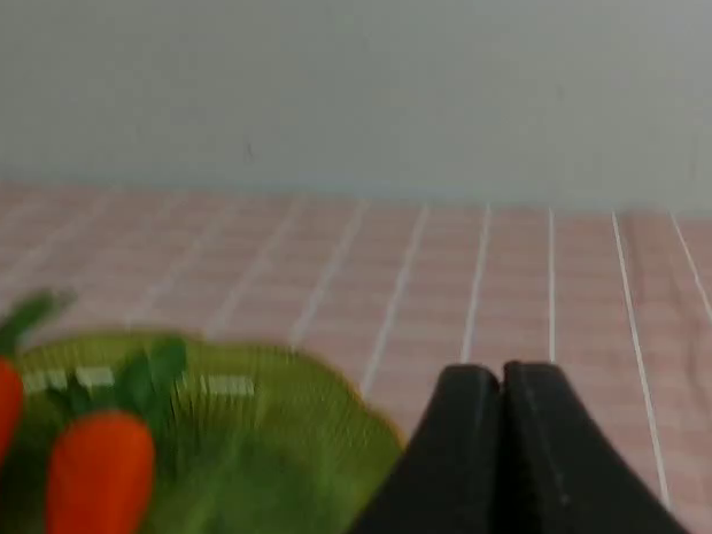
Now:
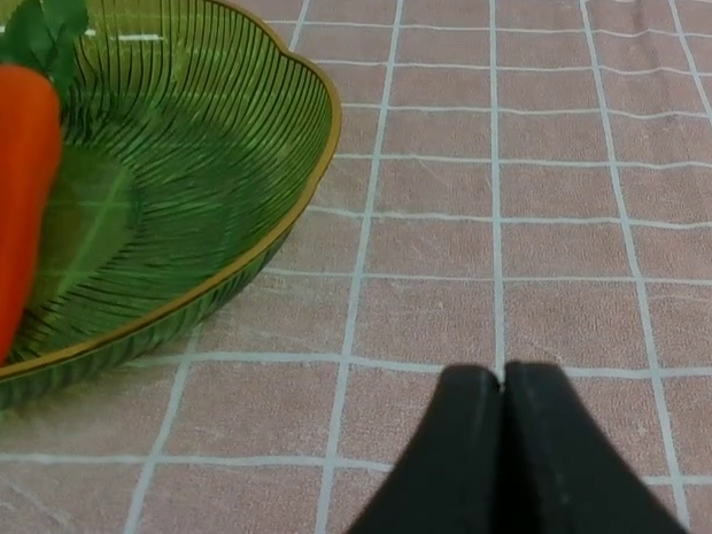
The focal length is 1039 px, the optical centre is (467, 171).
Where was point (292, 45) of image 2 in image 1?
[364, 389]
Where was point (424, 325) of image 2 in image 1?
out of view
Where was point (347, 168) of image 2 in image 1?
out of view
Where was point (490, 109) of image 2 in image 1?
hidden
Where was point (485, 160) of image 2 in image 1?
out of view
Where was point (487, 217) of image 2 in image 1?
out of view
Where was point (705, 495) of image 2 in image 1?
out of view
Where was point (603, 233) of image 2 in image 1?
out of view
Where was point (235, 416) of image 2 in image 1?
out of view
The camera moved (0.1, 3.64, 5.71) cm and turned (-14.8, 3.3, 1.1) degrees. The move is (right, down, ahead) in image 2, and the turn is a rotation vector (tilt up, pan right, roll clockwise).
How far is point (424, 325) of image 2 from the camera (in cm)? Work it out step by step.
Same point in image 1: out of view, so can't triangulate
Estimated depth: about 33.2 cm
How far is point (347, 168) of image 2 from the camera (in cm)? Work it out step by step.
Same point in image 1: out of view, so can't triangulate
Estimated depth: about 40.6 cm
